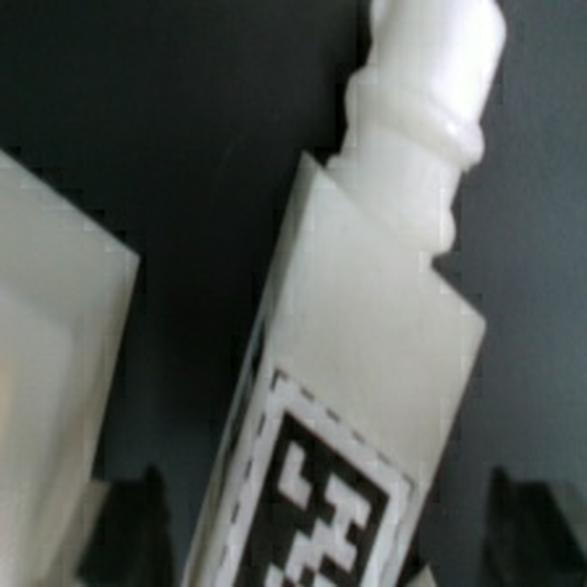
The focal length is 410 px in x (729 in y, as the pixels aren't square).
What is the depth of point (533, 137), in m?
0.093
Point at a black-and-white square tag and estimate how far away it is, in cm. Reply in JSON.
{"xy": [315, 507], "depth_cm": 6.8}
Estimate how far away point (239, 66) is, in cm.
8.7
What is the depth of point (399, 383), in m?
0.066
